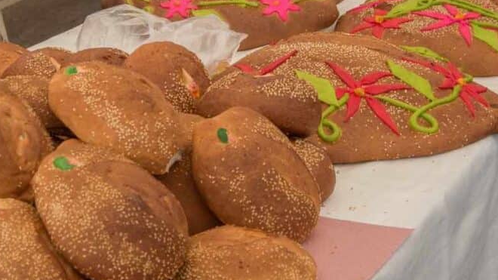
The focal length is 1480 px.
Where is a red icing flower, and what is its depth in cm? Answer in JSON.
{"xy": [366, 93], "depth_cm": 195.8}
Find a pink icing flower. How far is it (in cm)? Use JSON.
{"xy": [451, 20], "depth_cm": 226.2}
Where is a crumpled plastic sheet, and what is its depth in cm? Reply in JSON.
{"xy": [161, 29], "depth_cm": 219.8}
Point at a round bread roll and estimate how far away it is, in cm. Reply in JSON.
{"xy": [109, 216], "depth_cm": 150.6}
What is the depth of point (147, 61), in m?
1.773
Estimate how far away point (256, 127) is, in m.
1.680
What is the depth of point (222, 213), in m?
1.643
